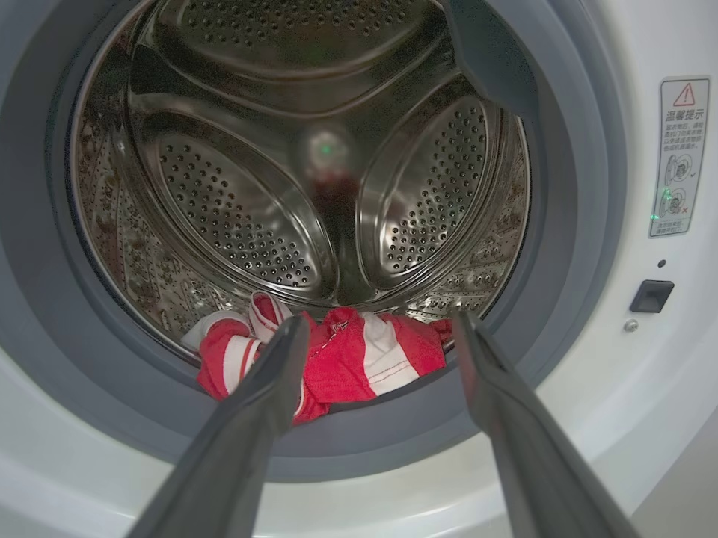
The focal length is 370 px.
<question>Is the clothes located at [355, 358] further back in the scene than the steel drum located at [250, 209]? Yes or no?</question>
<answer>no</answer>
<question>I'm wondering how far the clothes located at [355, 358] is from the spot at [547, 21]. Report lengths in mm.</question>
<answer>Just about 256 millimetres.</answer>
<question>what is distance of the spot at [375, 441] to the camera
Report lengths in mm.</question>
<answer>The spot at [375, 441] sits about 268 millimetres away.</answer>
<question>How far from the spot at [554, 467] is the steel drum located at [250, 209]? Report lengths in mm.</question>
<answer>Somewhere around 565 millimetres.</answer>
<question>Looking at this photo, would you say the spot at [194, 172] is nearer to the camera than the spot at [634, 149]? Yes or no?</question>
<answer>no</answer>
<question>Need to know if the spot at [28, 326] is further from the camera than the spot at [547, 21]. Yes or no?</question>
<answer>yes</answer>
